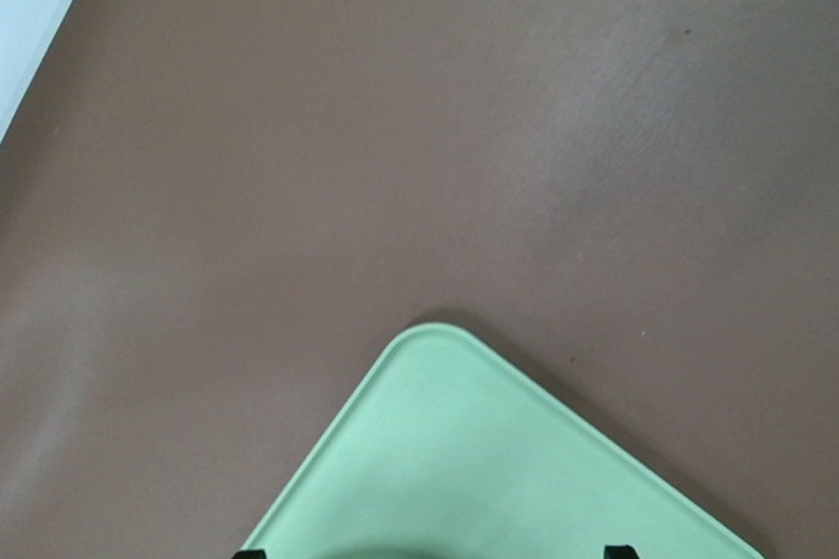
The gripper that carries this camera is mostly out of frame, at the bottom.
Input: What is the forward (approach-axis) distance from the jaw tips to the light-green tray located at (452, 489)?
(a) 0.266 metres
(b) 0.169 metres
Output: b
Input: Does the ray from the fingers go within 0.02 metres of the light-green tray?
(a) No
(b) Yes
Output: a
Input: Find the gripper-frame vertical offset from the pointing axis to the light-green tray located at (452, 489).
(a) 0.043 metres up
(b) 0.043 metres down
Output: b
